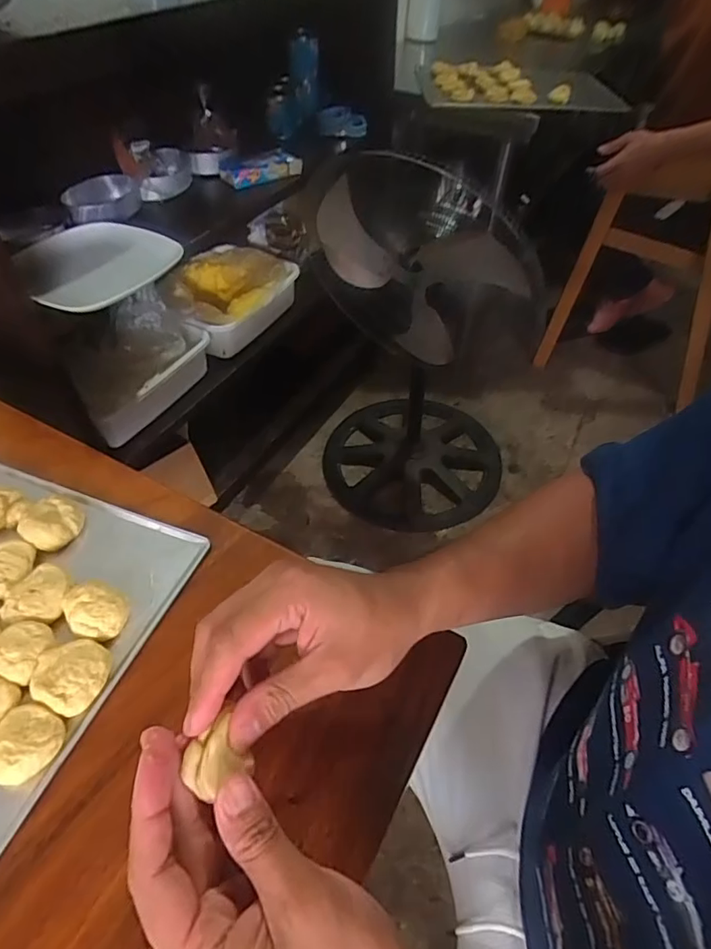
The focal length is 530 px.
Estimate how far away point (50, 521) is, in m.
0.455
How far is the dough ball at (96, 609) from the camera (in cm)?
41.1
